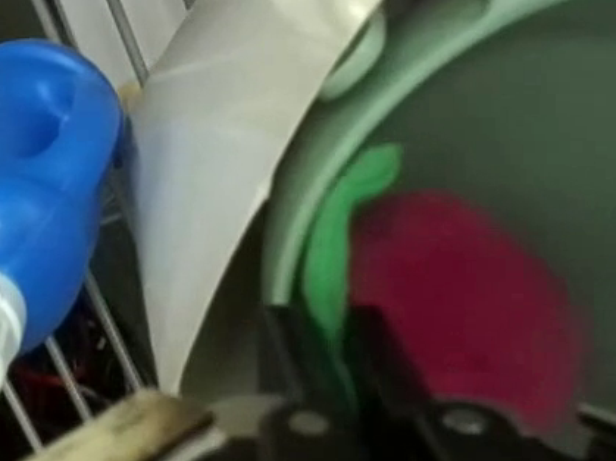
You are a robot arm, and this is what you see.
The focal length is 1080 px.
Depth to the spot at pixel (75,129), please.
25cm

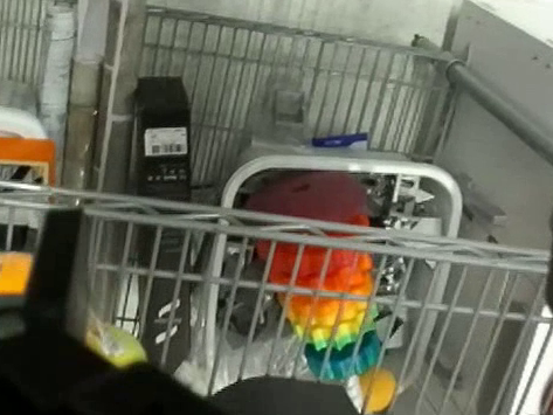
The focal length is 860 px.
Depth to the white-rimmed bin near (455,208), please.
112cm

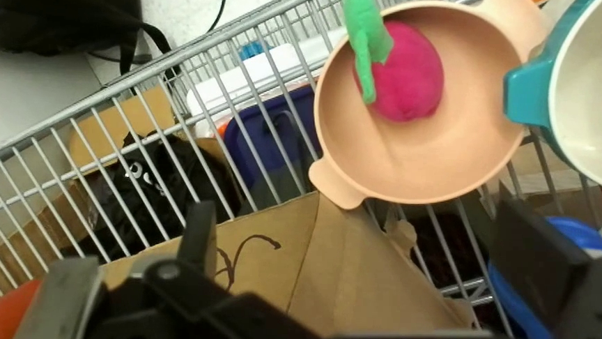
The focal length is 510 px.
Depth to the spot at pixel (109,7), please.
88cm

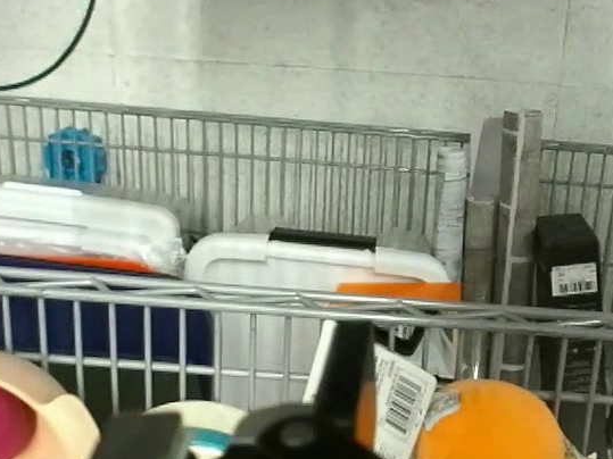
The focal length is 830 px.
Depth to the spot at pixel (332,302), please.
50cm

